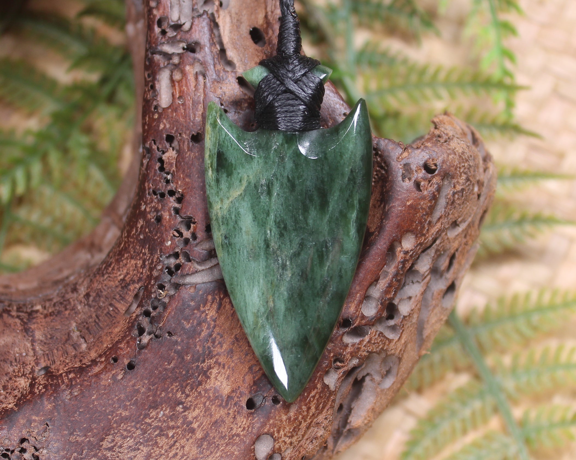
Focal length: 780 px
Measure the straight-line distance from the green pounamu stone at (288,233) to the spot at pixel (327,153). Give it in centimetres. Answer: 1.5 cm
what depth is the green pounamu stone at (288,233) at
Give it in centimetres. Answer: 13.1 cm
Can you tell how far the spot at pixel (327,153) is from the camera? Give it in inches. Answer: 5.1 in
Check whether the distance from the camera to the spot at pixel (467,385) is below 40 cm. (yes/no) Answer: Yes
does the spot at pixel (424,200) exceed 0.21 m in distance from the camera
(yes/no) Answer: No
